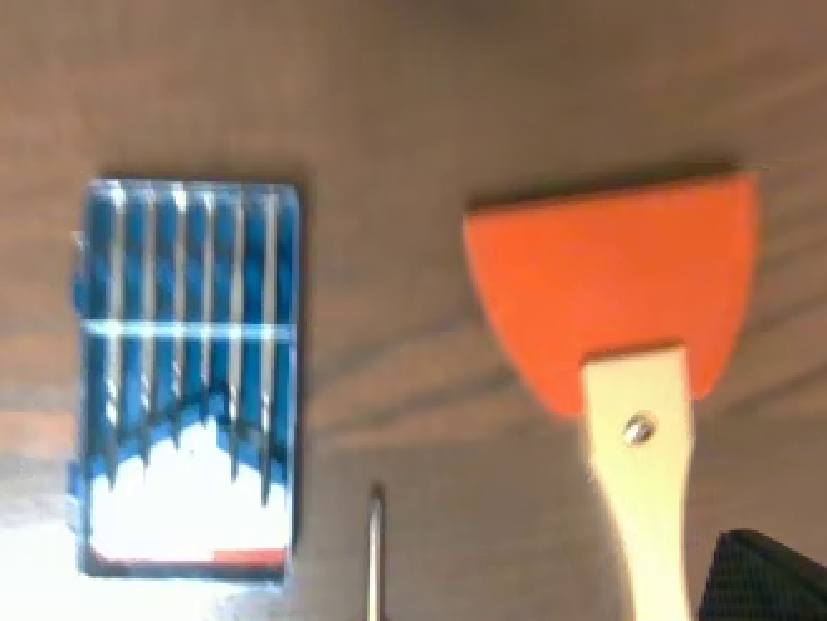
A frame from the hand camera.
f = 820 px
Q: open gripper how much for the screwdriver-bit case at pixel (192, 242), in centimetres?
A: Approx. 7.3 centimetres
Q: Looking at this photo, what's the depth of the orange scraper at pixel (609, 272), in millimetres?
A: Approx. 268 millimetres
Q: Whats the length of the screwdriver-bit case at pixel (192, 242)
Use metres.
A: Approx. 0.135 metres
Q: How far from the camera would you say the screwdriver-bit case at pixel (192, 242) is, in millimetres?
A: Approx. 276 millimetres
